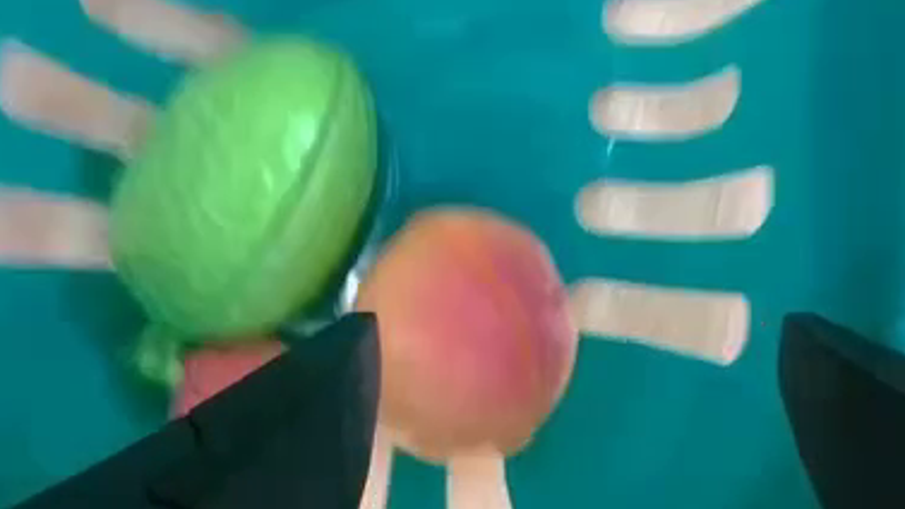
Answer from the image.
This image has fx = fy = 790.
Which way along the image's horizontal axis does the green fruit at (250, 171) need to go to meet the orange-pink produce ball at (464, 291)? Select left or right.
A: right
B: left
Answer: A
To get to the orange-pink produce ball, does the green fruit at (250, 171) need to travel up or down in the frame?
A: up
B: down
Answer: B
